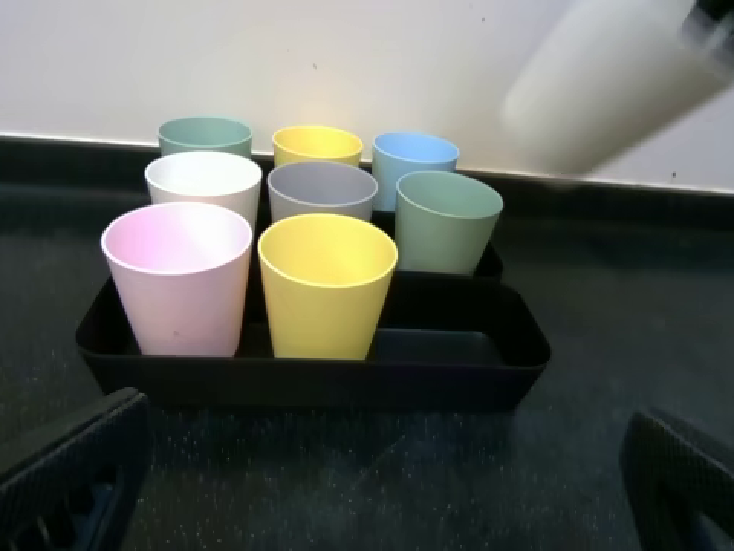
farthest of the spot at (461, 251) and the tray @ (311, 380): spot at (461, 251)
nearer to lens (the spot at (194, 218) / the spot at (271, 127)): spot at (194, 218)
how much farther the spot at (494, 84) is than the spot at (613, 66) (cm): 25.1
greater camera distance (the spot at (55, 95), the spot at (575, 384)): spot at (55, 95)
